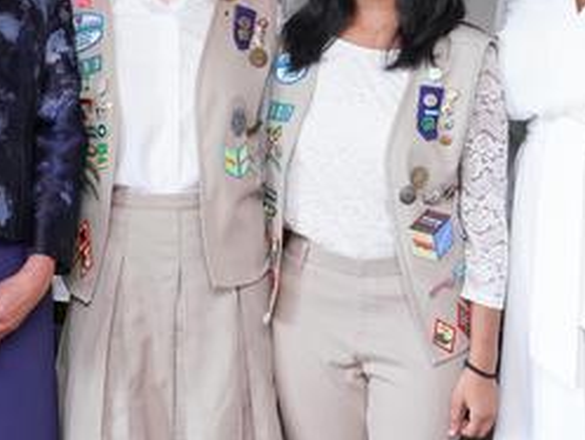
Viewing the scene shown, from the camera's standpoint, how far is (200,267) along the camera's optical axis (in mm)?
2230

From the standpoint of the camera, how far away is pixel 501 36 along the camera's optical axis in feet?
7.63

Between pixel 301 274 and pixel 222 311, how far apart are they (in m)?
0.12

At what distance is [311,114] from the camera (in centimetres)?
225

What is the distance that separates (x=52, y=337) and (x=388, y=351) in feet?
1.53

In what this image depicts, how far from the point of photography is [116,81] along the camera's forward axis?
224 cm

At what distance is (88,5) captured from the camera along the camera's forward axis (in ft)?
7.40

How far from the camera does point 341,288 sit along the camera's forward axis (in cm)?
222

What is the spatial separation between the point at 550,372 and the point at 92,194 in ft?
2.23

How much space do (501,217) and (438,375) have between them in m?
0.23

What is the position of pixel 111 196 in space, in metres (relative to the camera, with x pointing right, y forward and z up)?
(-0.25, 2.24, 0.03)

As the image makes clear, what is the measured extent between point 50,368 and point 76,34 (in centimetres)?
46

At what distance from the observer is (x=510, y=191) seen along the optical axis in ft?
7.87

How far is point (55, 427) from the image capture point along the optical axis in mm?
2254

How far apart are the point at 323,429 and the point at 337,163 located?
1.21 ft

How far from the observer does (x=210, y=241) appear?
7.27ft

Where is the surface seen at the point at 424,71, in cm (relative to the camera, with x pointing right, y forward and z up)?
(18, 222, 20)

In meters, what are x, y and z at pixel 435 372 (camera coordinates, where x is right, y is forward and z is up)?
(0.20, 2.22, -0.21)
